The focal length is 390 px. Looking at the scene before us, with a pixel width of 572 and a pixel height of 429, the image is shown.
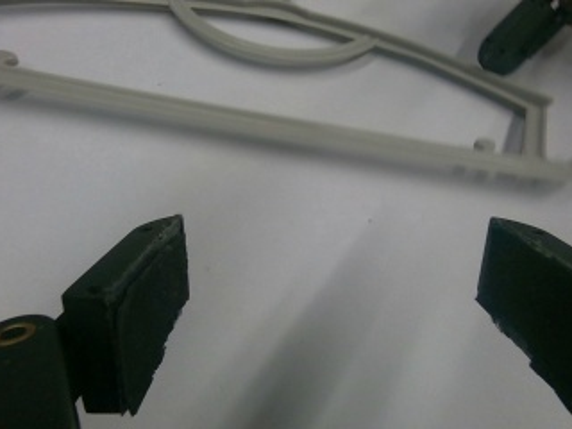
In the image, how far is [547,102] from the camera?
23.2cm

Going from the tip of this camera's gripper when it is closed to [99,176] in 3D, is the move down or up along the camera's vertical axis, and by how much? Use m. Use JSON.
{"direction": "up", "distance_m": 0.025}

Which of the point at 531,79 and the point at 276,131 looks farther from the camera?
the point at 531,79

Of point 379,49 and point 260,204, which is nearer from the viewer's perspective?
point 260,204

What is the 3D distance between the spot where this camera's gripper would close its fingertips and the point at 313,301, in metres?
0.051

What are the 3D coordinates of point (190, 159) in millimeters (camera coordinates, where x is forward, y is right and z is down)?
(185, -45, -26)

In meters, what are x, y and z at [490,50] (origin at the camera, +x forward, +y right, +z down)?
(0.223, 0.121, -0.096)

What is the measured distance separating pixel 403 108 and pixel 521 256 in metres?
0.156

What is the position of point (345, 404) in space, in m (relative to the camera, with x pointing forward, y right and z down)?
(0.138, 0.022, 0.068)

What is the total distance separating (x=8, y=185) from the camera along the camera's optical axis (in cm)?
16.9

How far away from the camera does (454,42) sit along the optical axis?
0.256 m

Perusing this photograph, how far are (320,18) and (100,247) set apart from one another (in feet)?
0.638

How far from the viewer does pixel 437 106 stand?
0.732ft

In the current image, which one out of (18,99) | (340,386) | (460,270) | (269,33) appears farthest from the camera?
(269,33)

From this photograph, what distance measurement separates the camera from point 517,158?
0.679 feet

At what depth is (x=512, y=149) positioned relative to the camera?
21.2 cm

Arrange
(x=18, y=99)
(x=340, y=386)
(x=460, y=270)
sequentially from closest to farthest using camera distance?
(x=340, y=386), (x=460, y=270), (x=18, y=99)

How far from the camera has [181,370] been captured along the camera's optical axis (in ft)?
0.454

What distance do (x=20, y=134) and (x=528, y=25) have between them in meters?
0.264

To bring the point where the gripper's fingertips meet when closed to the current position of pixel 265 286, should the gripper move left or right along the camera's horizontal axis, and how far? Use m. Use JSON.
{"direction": "left", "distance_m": 0.022}

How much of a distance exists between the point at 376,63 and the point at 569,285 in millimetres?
198

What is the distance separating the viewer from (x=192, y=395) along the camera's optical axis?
0.442ft

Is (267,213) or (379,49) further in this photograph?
(379,49)

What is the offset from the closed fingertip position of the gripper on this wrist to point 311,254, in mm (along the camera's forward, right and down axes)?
(54, -3, 10)

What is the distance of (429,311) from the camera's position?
15.9cm

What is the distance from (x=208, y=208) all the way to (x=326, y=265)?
5.7 centimetres

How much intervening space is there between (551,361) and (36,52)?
0.847 feet
